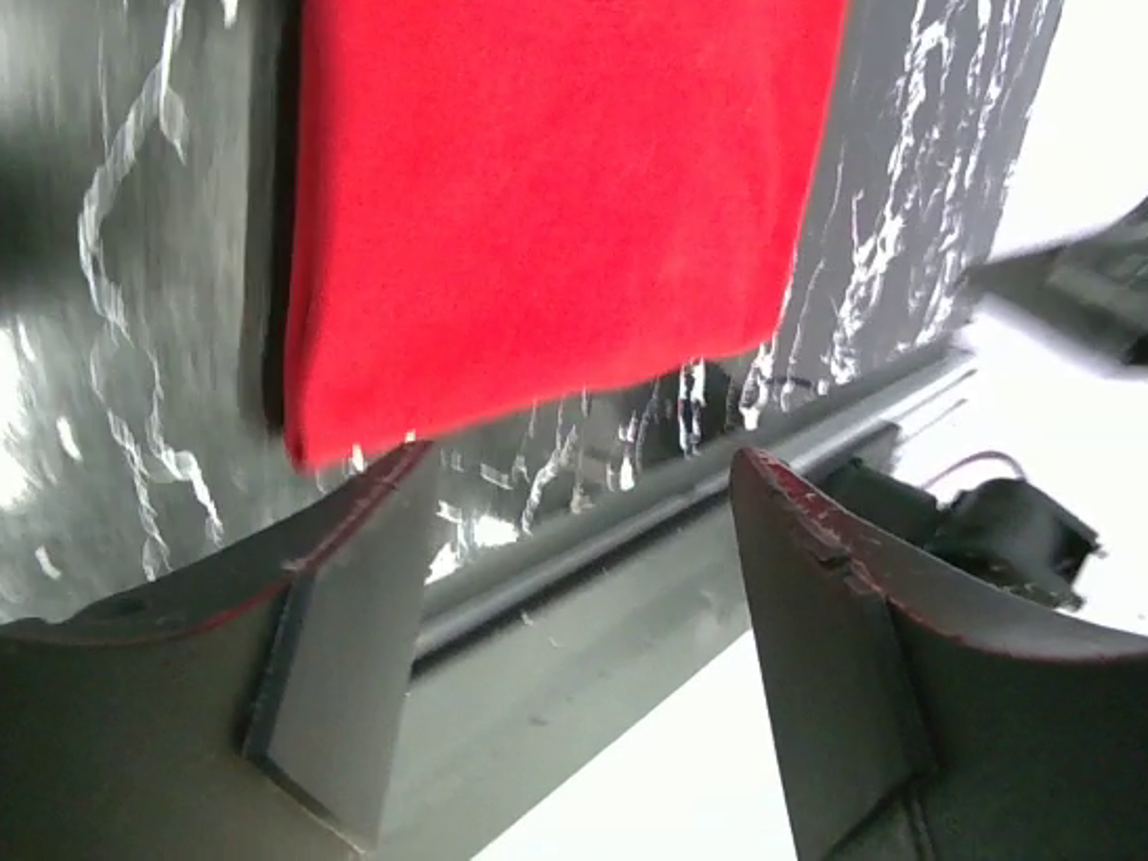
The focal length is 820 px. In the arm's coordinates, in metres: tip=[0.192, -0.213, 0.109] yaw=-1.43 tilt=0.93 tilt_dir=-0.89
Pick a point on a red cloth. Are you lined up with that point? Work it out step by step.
Red cloth: pixel (571, 53)
Where the gripper would land, going straight down: (325, 342)
Gap right in the picture ≈ 0.084 m
Gap up in the picture ≈ 0.063 m
Picture right, in the arm's axes = (cos(yaw), sin(yaw)) = (cos(-1.43), sin(-1.43)) = (0.140, -0.990)
Picture up, in the arm's axes = (-sin(yaw), cos(yaw)) = (0.990, 0.140)
Move = gap right × picture right + gap up × picture up = 0.084 × (0.140, -0.990) + 0.063 × (0.990, 0.140) = (0.074, -0.074) m
Target = tip + move = (0.192, -0.213) + (0.074, -0.074) = (0.266, -0.287) m
Length of the move = √(0.074² + (-0.074)²) = 0.105 m
Lined up (within 0.02 m)? 0.105 ≥ 0.02, so no
